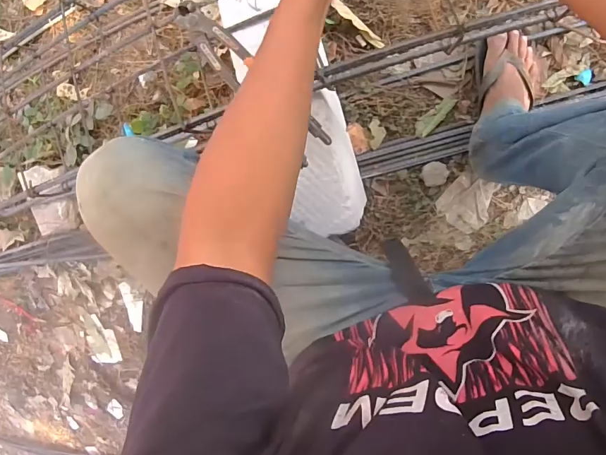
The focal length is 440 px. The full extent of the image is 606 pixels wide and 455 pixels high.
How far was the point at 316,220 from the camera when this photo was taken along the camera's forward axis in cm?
54.9

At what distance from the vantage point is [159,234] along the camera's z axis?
14.70 inches

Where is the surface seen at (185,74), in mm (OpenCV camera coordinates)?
(-215, -270, 730)

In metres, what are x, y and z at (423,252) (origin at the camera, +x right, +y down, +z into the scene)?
(0.210, 0.046, 0.741)

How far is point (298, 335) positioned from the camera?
0.445 metres

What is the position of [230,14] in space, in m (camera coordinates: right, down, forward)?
(-0.098, -0.271, 0.508)

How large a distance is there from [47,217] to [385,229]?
74.2cm

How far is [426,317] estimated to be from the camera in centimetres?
37.7

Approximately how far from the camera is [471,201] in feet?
2.322

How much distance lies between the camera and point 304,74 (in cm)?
33.8

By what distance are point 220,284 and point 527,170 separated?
15.64 inches

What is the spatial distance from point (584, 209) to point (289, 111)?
0.880 ft

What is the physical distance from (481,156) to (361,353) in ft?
1.334

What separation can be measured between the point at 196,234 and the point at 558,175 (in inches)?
14.68

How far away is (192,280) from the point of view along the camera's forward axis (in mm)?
299

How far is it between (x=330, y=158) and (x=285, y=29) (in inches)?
8.75

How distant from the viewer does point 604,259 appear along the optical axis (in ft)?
0.975

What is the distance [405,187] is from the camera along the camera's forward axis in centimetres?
72.0
